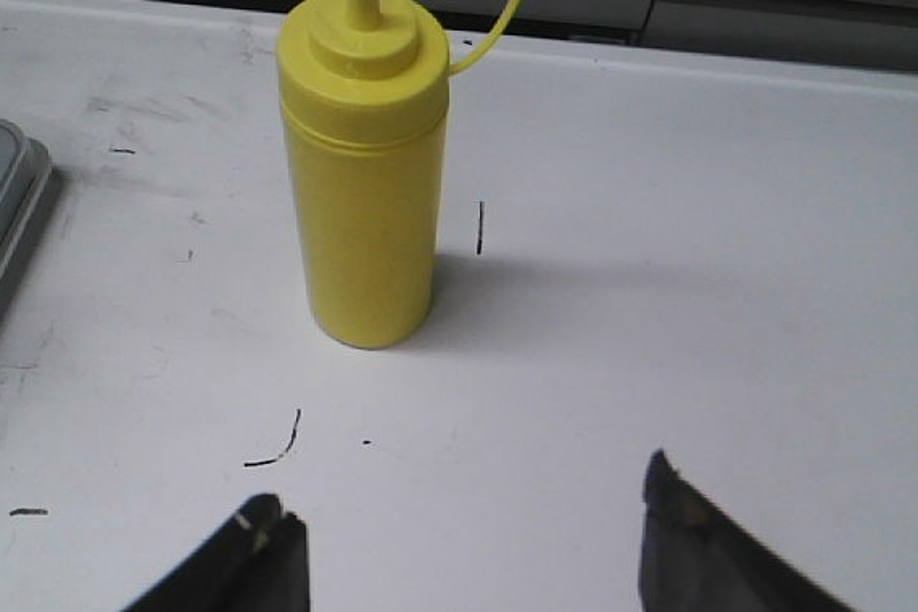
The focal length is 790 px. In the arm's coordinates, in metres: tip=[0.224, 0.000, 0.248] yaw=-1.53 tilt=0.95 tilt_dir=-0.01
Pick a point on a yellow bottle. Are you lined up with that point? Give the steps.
Yellow bottle: pixel (359, 50)
Going straight down, the gripper lands: below the picture
Error right in the picture ≈ -0.029 m
Error up in the picture ≈ 0.185 m
Picture right, in the arm's axes = (cos(yaw), sin(yaw)) = (cos(-1.53), sin(-1.53)) = (0.041, -0.999)
Picture up, in the arm's axes = (-sin(yaw), cos(yaw)) = (0.999, 0.041)
Move = error right × picture right + error up × picture up = -0.029 × (0.041, -0.999) + 0.185 × (0.999, 0.041) = (0.184, 0.037) m
Goal = tip + move = (0.224, 0.000) + (0.184, 0.037) = (0.408, 0.037) m
Distance to move = √(0.184² + 0.037²) = 0.188 m
Lined up (within 0.02 m)? 0.188 ≥ 0.02, so no
